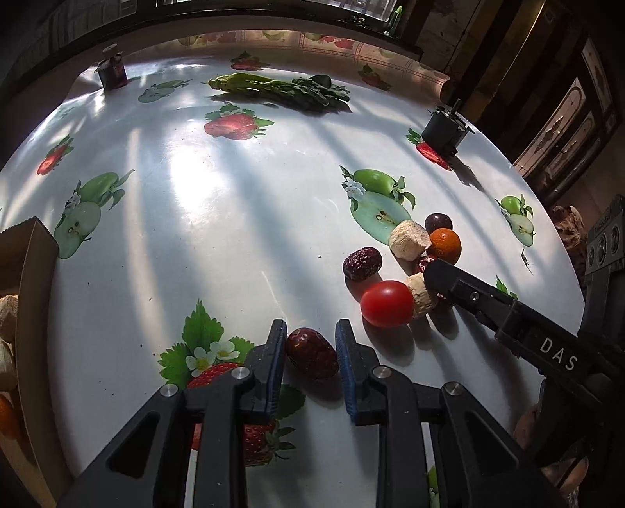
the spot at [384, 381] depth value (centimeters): 7.1
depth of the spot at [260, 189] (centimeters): 17.7
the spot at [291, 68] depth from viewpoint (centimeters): 35.4
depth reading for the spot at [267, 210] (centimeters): 16.9
